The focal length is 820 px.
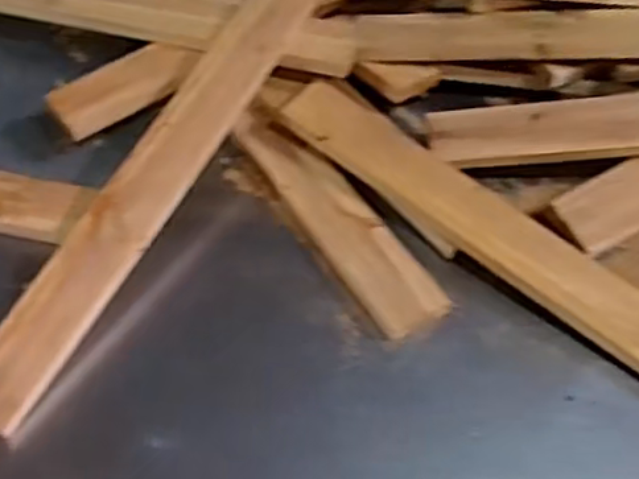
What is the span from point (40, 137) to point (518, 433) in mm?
549

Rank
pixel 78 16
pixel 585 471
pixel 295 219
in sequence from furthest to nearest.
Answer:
pixel 78 16 → pixel 295 219 → pixel 585 471

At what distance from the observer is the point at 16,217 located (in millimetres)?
767

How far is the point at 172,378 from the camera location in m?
0.673

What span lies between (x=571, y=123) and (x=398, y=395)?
339 millimetres

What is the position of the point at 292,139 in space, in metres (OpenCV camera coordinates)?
(-0.028, -0.102, 0.835)

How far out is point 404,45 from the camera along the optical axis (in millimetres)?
881

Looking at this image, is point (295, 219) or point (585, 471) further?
point (295, 219)

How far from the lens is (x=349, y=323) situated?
734 millimetres

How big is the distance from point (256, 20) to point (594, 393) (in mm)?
465

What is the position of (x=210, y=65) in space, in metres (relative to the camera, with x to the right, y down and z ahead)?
(-0.106, -0.169, 0.789)

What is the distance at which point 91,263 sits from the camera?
706 millimetres

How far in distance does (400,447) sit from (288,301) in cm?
15.8

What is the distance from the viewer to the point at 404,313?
73.3cm

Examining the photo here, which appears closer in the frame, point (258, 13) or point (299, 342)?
point (299, 342)

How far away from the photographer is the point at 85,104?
31.94 inches

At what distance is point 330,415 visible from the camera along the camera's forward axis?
66.9 cm

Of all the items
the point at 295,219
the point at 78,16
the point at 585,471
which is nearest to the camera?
the point at 585,471

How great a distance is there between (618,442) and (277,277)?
1.021ft

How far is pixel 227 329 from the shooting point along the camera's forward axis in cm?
70.6

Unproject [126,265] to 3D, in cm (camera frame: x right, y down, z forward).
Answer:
(-17.0, 2.3, 71.6)

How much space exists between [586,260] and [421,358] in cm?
17.7
